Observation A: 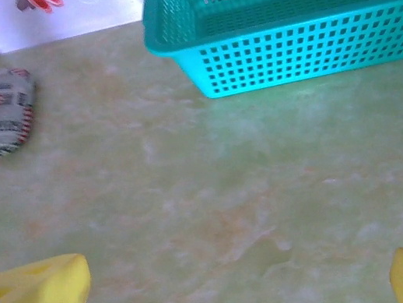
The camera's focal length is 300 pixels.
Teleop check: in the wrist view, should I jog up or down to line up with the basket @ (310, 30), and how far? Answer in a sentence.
On the wrist cam picture, the basket @ (310, 30) is away from where the fingers aim, vertically, by 2.1 inches up.
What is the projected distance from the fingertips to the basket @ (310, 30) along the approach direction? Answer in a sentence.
The fingertips would draw level with the basket @ (310, 30) after a forward move of 9.4 inches.
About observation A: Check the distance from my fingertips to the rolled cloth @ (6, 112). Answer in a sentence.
The gap between the jaw tips and the rolled cloth @ (6, 112) is about 16.8 inches.
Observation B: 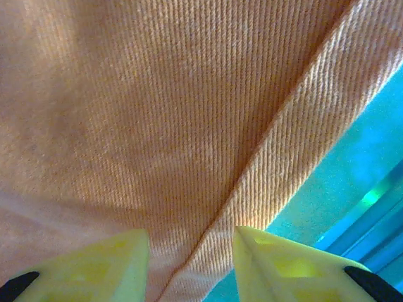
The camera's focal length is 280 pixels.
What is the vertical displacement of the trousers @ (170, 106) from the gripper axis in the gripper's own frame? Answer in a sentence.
In end-effector coordinates, the vertical delta from the gripper's pointing axis to the trousers @ (170, 106) is 1.7 inches up.
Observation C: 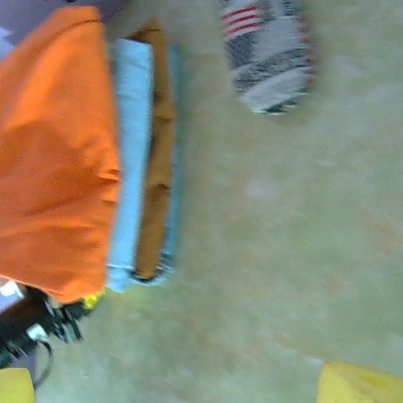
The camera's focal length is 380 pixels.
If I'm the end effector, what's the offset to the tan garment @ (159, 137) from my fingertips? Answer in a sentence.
The three-part move needed to put the fingertips on the tan garment @ (159, 137) is 0.4 inches left, 0.0 inches up and 12.6 inches forward.
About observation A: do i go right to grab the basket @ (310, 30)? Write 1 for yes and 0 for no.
1
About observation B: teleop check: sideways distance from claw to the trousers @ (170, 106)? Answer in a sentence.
Seen from the wrist camera, the trousers @ (170, 106) are offset from the fingertips by 0.3 inches left.
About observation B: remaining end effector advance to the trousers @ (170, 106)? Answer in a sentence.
In the gripper's forward direction, the gap from the tips to the trousers @ (170, 106) measures 0.5 inches.
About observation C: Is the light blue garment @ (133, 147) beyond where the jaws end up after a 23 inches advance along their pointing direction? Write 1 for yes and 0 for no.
0
